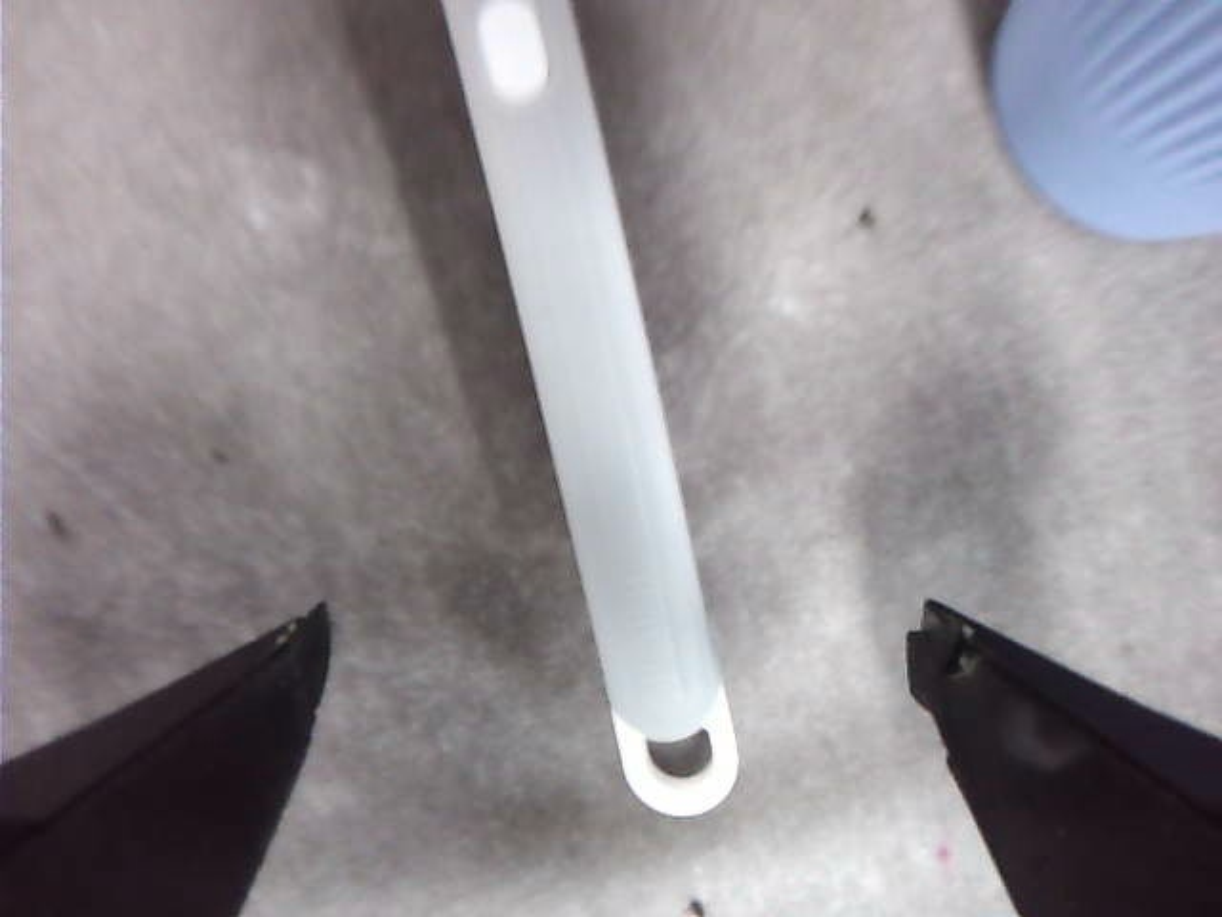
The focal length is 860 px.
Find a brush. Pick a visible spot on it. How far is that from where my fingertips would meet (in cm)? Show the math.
Where the fingertips would meet: at (624, 635), depth ≈ 13.3 cm
Brush: at (583, 383), depth ≈ 13.2 cm
Ahead = object depth − fingertip depth = 13.2 − 13.3 = -0.1 cm
Right of the fingertips ≈ -0.6 cm
Down from the fingertips ≈ -3.9 cm
Distance = √(ahead² + right² + down²) = √((-0.1)² + (-0.6)² + (-3.9)²) = 3.9 cm
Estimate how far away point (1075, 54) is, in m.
0.123
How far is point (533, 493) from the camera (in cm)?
14.8
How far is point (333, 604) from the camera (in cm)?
14.5
